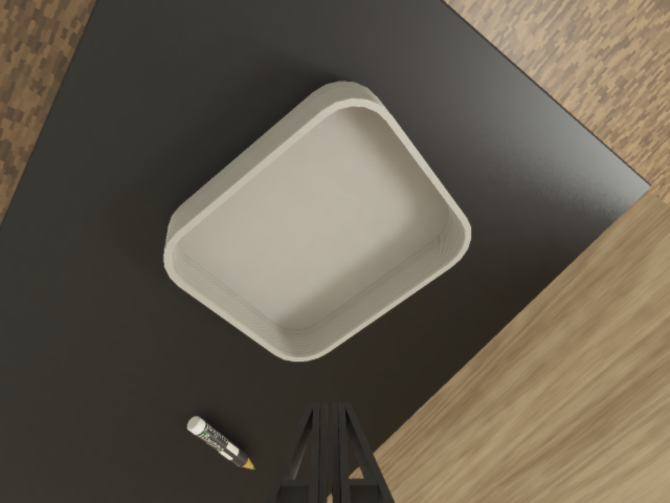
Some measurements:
* **distance camera to the surface at column 584, row 268:** 81 cm
* **the surface at column 126, row 236–the surface at column 546, row 148 distance:** 40 cm
* **depth at the tray at column 316, row 226:** 47 cm
